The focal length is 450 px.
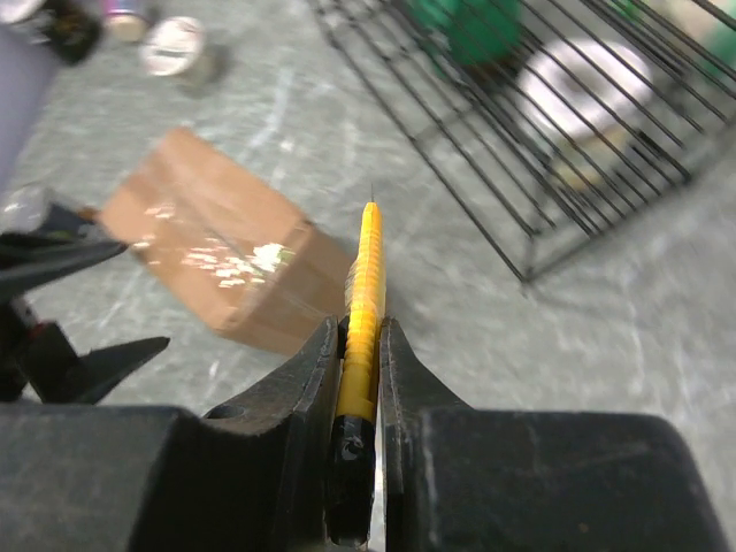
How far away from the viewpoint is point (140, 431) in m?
0.033

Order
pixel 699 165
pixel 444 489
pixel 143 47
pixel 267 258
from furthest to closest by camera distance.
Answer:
1. pixel 143 47
2. pixel 699 165
3. pixel 267 258
4. pixel 444 489

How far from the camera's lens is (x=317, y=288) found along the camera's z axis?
0.344 meters

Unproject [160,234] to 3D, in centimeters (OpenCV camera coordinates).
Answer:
(-16.0, -2.9, 33.4)

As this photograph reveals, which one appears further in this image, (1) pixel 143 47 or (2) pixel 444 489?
(1) pixel 143 47

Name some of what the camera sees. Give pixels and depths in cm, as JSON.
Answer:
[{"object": "yellow utility knife", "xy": [368, 276], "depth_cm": 14.8}, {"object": "box", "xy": [214, 252], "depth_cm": 31.4}]

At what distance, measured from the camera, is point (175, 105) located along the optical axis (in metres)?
0.677

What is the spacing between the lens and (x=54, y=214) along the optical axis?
0.554 m

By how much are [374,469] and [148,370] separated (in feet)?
1.825

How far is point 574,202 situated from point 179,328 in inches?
19.13

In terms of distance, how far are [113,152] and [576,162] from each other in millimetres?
657

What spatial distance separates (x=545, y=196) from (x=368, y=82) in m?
0.272

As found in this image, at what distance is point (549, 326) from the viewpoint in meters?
0.451

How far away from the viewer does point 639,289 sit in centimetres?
43.6

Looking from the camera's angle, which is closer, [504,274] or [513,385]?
[513,385]

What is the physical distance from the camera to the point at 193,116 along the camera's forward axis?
66.0cm

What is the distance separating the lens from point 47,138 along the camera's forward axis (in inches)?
29.29

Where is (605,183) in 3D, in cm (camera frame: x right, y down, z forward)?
(23.3, -9.2, 45.7)
